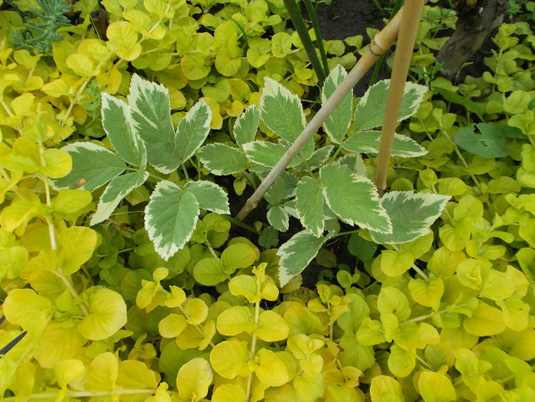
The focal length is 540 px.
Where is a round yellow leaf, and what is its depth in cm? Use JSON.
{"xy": [102, 314], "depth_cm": 24.8}
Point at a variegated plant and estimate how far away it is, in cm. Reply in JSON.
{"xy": [325, 171], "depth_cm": 26.9}
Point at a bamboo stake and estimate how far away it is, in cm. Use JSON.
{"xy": [328, 109], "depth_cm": 24.9}
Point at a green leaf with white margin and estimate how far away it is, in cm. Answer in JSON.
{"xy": [154, 122], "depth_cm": 28.8}
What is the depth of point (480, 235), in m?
0.28
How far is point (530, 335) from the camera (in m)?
0.26
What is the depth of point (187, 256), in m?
0.30
